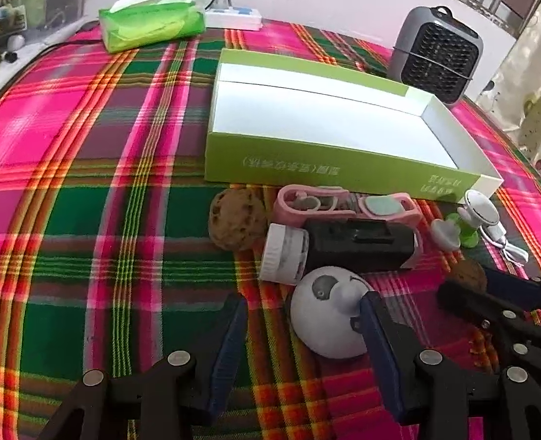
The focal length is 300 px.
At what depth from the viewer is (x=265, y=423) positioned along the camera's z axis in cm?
10.2

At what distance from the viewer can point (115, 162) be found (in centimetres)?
17.8

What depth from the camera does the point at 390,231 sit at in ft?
0.502

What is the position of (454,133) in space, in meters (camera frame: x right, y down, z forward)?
(0.189, -0.091, 0.261)

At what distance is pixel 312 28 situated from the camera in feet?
1.677

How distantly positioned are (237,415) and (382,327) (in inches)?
2.69

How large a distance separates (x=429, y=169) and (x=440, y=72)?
0.231 meters

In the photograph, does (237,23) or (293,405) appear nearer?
(293,405)

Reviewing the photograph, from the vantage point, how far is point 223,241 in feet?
0.461

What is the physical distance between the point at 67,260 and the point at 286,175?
0.443 ft

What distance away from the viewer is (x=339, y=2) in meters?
0.497

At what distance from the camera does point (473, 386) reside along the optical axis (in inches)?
2.30

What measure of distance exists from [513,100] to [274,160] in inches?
32.90

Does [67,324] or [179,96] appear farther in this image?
[179,96]

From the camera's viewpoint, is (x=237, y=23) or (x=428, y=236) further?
(x=237, y=23)

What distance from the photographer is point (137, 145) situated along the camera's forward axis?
0.192 metres

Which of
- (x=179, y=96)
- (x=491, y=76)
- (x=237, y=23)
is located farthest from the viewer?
(x=491, y=76)

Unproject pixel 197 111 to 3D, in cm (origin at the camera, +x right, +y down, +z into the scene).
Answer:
(-6.1, -8.7, 22.8)

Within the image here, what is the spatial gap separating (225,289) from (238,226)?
0.101 feet

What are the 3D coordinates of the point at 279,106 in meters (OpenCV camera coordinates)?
(0.006, -0.101, 0.254)

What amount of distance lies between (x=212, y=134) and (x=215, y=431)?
0.140 m

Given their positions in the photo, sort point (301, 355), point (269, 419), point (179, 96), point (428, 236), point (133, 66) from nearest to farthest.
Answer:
point (269, 419), point (301, 355), point (428, 236), point (179, 96), point (133, 66)

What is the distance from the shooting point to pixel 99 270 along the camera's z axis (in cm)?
13.1
